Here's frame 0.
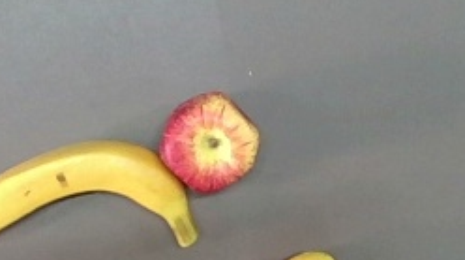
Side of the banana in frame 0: left.
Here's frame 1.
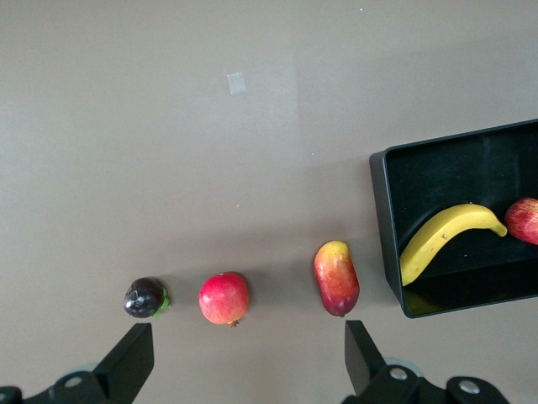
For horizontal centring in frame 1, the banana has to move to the left.
